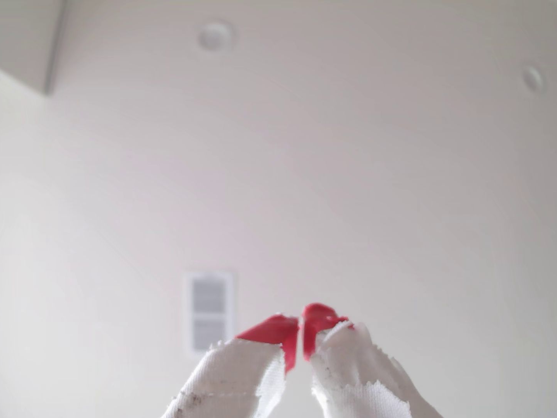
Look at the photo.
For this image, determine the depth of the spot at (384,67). The camera is 102cm from the spot at (384,67).
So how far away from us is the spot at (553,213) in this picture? Roughly 104cm from the viewpoint.
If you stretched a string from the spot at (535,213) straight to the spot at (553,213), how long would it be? About 7cm.
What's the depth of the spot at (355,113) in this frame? 102cm from the camera.
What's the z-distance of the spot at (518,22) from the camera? About 102cm.
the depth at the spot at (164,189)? 102cm.
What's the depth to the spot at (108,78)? It's roughly 101cm from the lens.
